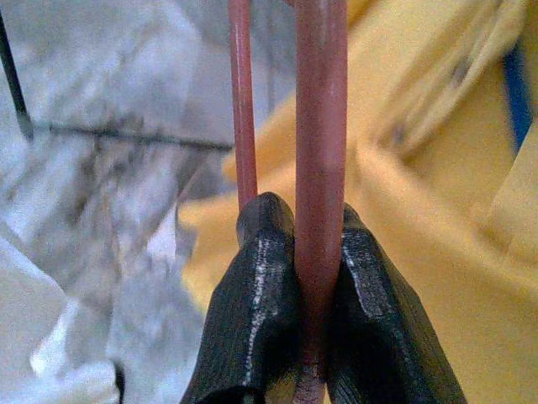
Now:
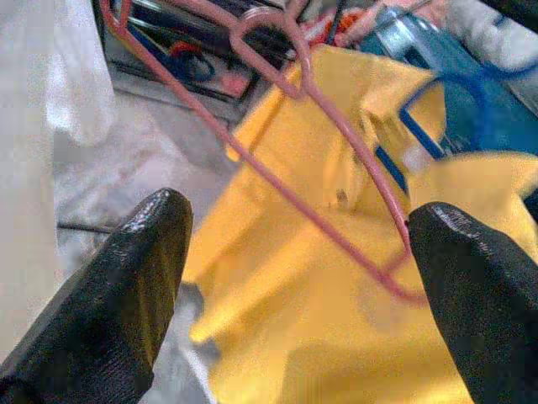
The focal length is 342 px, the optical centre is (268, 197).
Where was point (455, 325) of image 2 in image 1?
on the gripper
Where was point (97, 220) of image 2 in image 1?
[98, 121]
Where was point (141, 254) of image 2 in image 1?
on the gripper
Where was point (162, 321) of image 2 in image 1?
on the gripper
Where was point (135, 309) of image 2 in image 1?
on the gripper
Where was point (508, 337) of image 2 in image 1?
on the gripper
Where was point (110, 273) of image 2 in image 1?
on the gripper
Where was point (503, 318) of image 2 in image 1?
on the gripper
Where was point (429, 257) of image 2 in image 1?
on the gripper
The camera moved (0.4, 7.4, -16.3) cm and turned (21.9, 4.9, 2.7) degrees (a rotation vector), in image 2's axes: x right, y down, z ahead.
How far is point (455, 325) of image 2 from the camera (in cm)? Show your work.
Match in image 1: it moves with the camera, so can't triangulate
Depth by eye ≈ 7.9 cm
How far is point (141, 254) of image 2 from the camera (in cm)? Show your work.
Match in image 1: it moves with the camera, so can't triangulate
Depth by eye ≈ 6.8 cm
